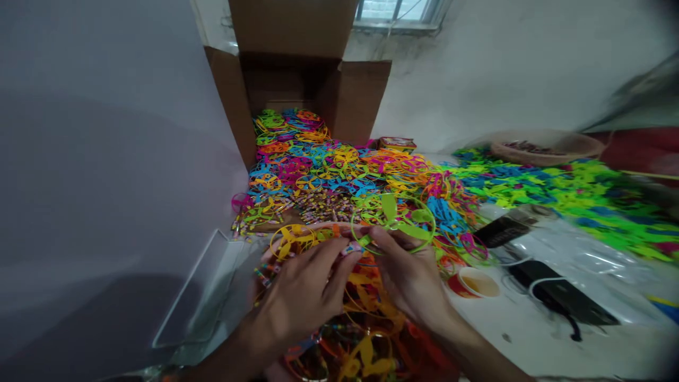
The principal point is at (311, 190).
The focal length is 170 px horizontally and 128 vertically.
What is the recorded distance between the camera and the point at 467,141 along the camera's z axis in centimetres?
111.3

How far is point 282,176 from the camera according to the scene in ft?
2.249

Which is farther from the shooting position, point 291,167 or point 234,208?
point 291,167

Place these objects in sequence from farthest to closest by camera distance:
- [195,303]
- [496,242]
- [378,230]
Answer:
[496,242]
[195,303]
[378,230]

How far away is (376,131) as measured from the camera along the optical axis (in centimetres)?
114.2

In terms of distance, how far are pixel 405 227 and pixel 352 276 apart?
144 mm

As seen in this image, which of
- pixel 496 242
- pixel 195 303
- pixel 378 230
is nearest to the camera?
pixel 378 230

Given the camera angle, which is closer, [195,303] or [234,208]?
[195,303]

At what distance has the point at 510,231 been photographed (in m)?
0.439

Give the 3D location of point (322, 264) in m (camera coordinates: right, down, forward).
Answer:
(0.010, 0.094, 0.159)

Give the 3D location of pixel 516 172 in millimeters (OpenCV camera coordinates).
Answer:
(998, -108, 811)

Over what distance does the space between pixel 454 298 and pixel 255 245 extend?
1.642ft

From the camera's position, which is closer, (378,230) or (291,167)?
(378,230)

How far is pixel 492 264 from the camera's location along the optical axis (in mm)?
455

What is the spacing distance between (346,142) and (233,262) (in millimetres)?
694

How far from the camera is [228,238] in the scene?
475mm

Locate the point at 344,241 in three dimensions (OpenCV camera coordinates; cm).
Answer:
(3.6, 7.6, 18.4)

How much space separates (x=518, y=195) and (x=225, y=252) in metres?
1.130

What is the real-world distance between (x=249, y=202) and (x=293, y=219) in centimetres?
18.6

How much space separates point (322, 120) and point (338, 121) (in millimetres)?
137

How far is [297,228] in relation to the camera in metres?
0.363

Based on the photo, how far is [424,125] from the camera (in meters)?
1.057

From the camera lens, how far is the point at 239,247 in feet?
1.498
